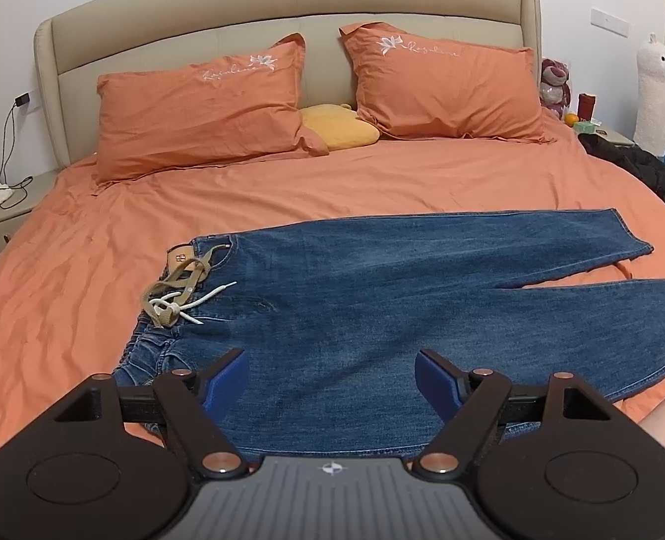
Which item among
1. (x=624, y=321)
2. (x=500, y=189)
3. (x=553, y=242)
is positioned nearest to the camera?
(x=624, y=321)

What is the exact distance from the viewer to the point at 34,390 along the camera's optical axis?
0.384 metres

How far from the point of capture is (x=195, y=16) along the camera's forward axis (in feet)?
3.286

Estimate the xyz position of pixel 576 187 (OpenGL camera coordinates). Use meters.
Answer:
(0.637, 0.214, -0.797)

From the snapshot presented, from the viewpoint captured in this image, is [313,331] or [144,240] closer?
[313,331]

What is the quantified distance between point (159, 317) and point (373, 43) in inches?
40.38

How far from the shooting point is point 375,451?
0.357 m

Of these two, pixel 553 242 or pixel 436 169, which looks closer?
pixel 553 242

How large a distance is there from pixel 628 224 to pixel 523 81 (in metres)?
0.670

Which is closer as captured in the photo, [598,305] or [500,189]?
[598,305]

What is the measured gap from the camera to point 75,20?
903 millimetres

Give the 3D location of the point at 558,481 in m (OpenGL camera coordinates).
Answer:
(0.040, -0.038, -0.049)

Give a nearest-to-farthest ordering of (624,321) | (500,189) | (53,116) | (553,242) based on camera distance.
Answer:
1. (624,321)
2. (553,242)
3. (500,189)
4. (53,116)

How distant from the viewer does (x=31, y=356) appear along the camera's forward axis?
17.00 inches

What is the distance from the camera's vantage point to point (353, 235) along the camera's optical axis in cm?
66.3

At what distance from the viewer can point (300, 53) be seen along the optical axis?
103.2cm

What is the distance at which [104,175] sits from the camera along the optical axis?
0.942 metres

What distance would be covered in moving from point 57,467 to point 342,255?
57.4 centimetres

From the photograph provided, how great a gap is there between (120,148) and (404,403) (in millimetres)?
1018

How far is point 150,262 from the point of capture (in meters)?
0.635

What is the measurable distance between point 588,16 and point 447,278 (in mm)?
1815

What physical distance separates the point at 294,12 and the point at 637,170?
1341 millimetres

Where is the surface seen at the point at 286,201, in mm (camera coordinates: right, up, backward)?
(-98, 146, -776)
